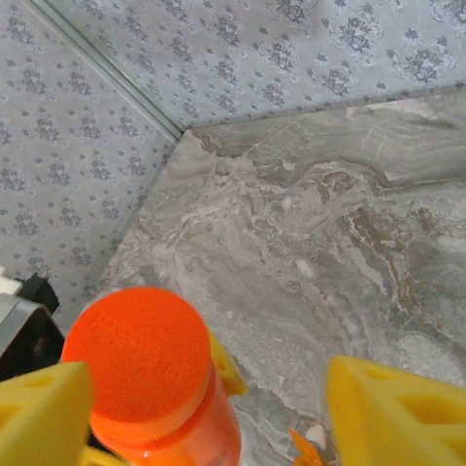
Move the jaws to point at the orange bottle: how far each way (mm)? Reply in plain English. 14 mm to the left and 27 mm down, roughly.
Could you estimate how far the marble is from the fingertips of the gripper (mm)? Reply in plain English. Roughly 394 mm.
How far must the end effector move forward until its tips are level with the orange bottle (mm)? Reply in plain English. About 13 mm.
